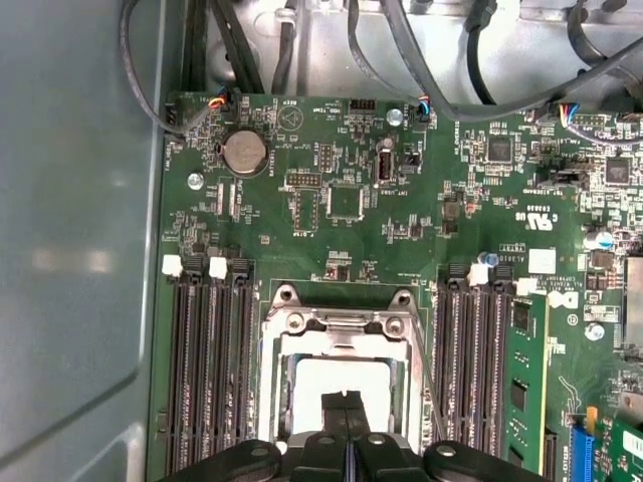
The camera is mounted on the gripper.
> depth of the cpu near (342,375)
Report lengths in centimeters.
Approximately 18.1 centimeters.
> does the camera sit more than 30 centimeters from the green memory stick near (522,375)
nope
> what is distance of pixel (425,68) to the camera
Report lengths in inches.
Looks like 5.8 inches.
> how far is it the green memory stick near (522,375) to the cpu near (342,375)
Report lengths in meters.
Somewhere around 0.078 meters.
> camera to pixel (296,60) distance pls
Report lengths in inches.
The depth is 8.2 inches.
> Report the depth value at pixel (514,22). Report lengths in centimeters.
I'd estimate 20.9 centimeters.
